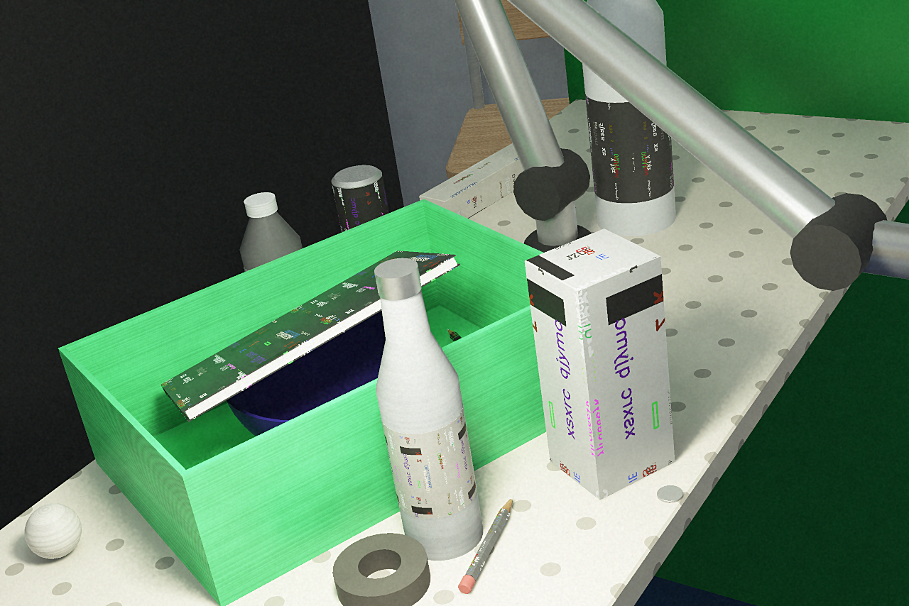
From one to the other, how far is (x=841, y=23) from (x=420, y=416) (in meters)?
0.926

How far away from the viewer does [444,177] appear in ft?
11.791

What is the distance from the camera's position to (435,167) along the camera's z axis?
358.3cm

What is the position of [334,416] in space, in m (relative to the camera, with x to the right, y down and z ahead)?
(-0.089, 0.084, 0.916)

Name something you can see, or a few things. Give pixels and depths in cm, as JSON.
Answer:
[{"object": "box", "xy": [478, 184], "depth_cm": 146.2}, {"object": "pencil", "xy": [485, 548], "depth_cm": 91.4}]

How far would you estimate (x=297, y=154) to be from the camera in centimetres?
183.5

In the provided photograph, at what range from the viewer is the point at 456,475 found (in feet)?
2.935

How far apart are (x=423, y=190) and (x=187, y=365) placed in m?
2.534

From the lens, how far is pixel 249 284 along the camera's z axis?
3.725 feet

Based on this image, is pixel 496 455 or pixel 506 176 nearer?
pixel 496 455

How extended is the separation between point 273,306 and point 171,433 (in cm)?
14.9

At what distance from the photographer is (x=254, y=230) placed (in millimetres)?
1181

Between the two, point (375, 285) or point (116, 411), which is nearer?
point (116, 411)

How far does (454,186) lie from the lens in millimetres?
1460

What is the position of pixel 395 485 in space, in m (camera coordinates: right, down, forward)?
(-0.043, 0.134, 0.912)

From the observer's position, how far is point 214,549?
2.923 feet

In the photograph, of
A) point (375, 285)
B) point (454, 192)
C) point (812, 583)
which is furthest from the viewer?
point (812, 583)

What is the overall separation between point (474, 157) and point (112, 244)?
51.04 inches
